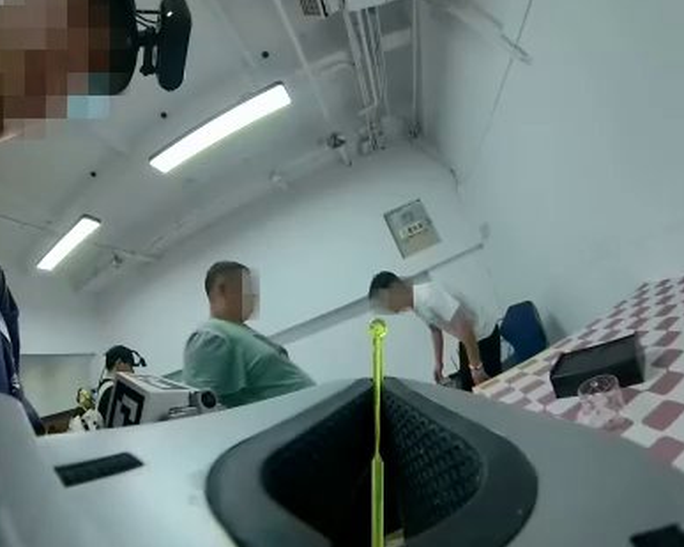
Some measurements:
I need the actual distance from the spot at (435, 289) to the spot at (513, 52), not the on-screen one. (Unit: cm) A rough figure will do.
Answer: 148
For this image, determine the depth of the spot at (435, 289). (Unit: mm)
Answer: 1649
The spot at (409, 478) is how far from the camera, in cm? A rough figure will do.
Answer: 8
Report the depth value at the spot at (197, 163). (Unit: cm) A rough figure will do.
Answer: 272
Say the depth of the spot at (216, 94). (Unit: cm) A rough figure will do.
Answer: 204
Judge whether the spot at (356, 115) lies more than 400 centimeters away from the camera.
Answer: No.
